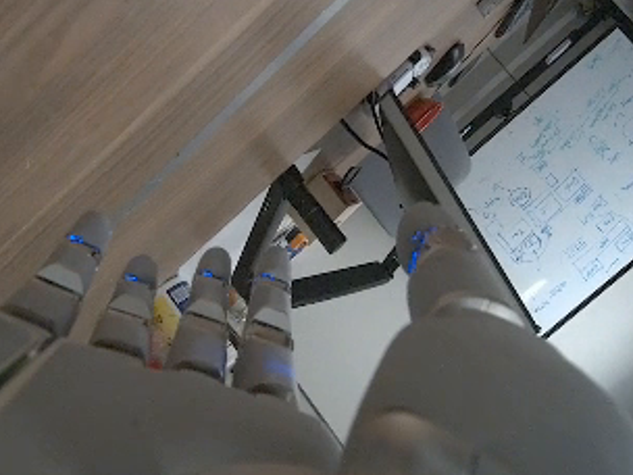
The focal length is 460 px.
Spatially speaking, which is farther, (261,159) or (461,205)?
(461,205)

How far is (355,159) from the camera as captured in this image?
1143 mm

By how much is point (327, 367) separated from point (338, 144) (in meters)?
1.480

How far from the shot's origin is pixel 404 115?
0.648 metres

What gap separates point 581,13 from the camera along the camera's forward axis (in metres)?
1.936

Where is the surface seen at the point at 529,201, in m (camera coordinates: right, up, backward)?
(0.834, 0.128, -1.886)

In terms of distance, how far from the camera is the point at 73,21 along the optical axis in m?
0.218

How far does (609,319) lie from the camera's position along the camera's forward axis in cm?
207.3

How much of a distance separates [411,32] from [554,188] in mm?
1544

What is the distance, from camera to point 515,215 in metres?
1.891

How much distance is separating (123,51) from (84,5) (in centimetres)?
3.9

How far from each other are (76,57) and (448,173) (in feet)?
5.065

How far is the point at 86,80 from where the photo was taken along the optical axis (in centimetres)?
25.0

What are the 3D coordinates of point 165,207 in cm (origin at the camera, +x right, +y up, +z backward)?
(-15.4, 2.8, -45.9)

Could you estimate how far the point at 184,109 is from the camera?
13.50 inches

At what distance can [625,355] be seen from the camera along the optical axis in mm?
2052

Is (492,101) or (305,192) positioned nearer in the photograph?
(305,192)

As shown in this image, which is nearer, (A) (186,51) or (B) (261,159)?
(A) (186,51)

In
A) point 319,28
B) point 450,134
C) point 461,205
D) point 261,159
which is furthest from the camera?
point 450,134

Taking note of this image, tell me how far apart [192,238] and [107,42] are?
1.208 feet

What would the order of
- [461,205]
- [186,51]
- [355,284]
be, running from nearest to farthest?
1. [186,51]
2. [461,205]
3. [355,284]

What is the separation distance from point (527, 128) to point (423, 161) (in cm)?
145.1

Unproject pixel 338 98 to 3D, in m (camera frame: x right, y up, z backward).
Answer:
(0.024, 0.154, -0.569)
